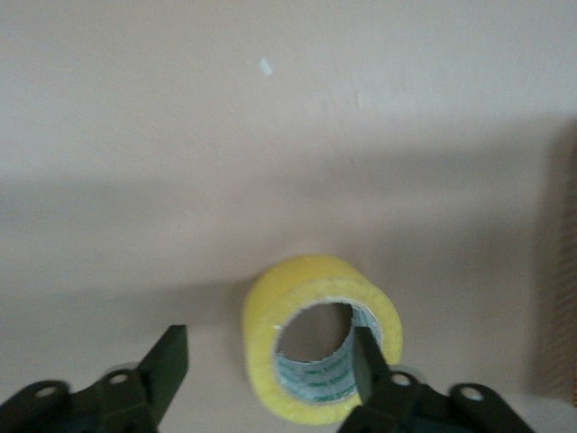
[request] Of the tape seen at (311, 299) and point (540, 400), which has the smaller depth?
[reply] The tape seen at (311, 299)
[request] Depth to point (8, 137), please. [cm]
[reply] Approx. 20.6 centimetres
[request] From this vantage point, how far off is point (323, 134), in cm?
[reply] Approx. 24.3 centimetres
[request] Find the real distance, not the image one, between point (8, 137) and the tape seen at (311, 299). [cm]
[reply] Approx. 20.5 centimetres
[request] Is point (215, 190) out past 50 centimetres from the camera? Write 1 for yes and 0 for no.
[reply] 0
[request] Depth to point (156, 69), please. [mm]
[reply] Approx. 214 millimetres
